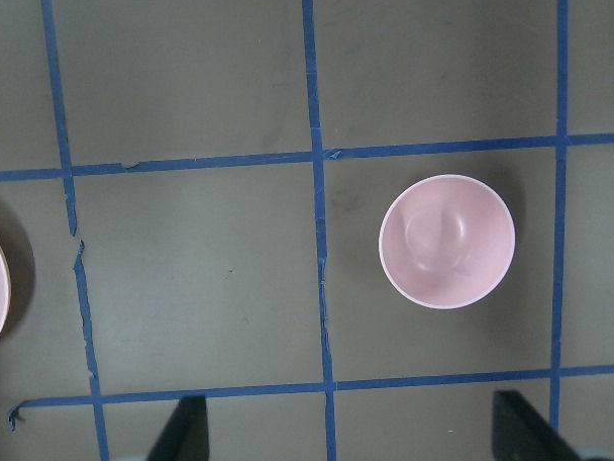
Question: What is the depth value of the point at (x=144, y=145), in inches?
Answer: 17.8 inches

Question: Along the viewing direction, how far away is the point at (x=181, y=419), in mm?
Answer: 129 millimetres

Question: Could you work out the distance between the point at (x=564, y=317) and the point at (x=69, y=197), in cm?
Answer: 51.0 centimetres

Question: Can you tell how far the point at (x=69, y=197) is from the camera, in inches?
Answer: 18.1 inches

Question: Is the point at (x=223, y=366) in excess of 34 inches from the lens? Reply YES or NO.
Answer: NO

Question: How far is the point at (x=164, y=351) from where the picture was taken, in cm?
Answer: 48.2 centimetres

